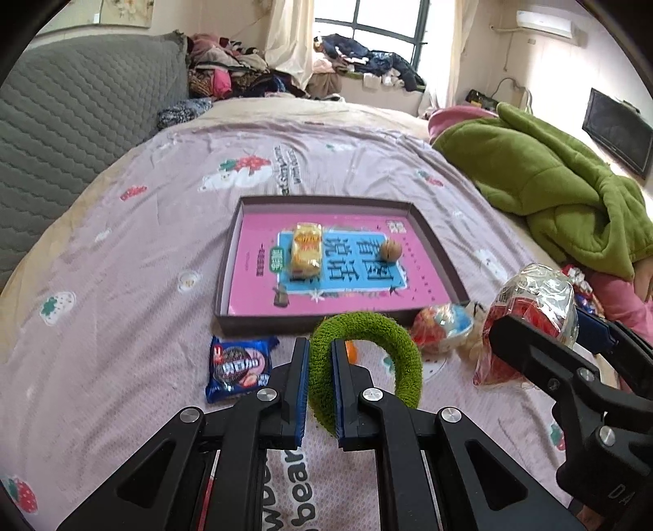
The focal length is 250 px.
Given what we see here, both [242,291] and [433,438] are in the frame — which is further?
[242,291]

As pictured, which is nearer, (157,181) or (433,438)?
(433,438)

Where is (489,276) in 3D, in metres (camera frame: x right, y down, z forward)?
(0.275, -0.006, 0.350)

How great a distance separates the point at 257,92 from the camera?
4.442 ft

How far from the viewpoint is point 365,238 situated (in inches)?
14.90

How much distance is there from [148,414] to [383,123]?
1271 mm

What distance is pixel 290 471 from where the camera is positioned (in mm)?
164

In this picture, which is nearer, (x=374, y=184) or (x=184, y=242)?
(x=184, y=242)

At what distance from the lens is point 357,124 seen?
902 millimetres

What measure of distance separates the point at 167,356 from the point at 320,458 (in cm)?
17.8

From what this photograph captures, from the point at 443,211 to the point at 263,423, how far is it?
1.690 ft

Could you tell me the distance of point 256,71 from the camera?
4.330ft

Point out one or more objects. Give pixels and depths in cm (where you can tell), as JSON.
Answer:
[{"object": "bed", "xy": [163, 244], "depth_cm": 31.9}, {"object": "window", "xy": [377, 24]}]

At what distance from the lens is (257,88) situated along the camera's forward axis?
4.427 ft

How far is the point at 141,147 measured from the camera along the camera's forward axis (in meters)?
0.585

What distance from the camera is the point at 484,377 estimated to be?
0.094m

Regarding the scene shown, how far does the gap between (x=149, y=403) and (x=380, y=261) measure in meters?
0.335

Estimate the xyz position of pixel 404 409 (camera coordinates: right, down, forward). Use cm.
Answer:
(2.6, 4.1, 7.0)
